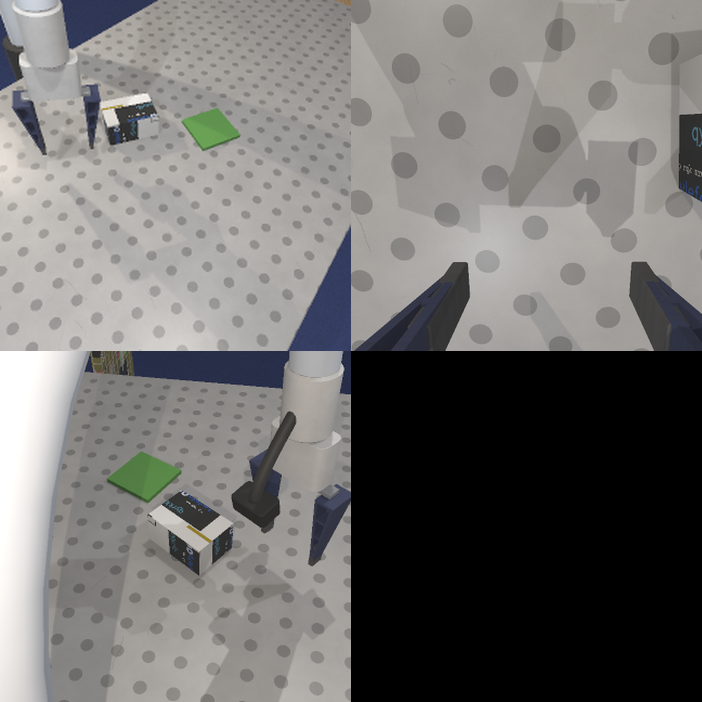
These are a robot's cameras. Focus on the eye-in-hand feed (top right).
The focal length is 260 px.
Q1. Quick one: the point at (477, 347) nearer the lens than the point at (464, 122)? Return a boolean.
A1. False

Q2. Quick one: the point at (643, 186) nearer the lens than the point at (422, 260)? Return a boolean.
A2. True

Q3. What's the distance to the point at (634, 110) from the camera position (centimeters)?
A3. 14.5 cm.

